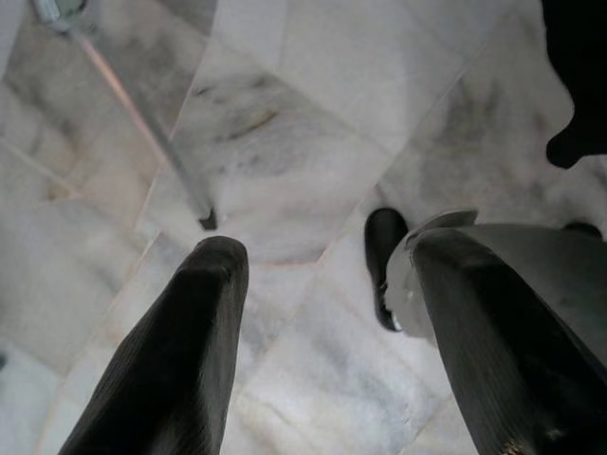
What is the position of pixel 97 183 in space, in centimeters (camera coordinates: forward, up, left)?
(65.8, 7.6, 35.7)

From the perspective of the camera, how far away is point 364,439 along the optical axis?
0.65 meters

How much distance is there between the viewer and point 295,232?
2.085 feet

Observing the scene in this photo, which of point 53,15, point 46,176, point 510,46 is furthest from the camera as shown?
point 46,176

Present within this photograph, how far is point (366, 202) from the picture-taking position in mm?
622

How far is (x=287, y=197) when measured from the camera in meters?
0.63

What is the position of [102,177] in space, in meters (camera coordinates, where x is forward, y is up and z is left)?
(0.656, 0.086, 0.346)

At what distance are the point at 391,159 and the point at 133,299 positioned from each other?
1.636 ft

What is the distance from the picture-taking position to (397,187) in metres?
0.62

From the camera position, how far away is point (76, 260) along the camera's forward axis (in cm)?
67.5

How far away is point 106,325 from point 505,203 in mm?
706

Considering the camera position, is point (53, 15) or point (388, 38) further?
point (388, 38)

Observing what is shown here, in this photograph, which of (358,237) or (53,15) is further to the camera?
(358,237)

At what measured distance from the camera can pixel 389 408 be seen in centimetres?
64.3

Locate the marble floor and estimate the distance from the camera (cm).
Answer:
[285, 124], 62.3 cm

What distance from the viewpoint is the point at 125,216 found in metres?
0.66

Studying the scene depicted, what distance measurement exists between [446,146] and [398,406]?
433 millimetres

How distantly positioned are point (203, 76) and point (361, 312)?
0.47 metres
